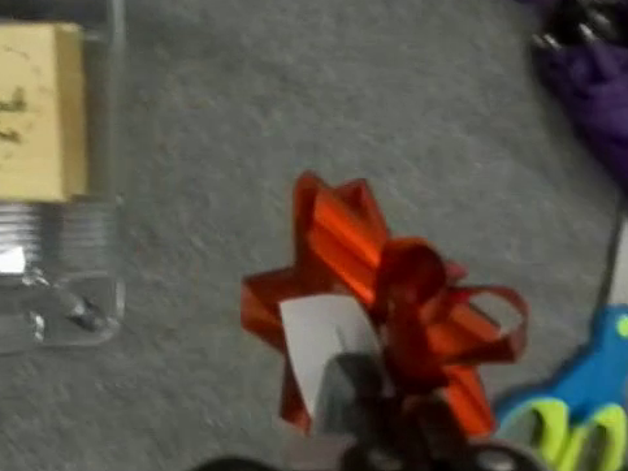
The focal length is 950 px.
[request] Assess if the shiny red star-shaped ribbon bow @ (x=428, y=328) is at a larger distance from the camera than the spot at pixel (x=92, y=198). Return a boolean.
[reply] false
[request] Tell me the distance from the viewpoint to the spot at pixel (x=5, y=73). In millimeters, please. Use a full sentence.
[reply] Relative to the camera, the spot at pixel (x=5, y=73) sits at a depth of 273mm.
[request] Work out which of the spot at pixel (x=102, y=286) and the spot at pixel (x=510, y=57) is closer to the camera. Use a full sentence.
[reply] Of the spot at pixel (x=102, y=286) and the spot at pixel (x=510, y=57), the camera is closer to the spot at pixel (x=102, y=286).
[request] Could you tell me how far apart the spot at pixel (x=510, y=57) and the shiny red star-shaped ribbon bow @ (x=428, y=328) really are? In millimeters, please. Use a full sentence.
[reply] The distance of the spot at pixel (x=510, y=57) from the shiny red star-shaped ribbon bow @ (x=428, y=328) is about 290mm.
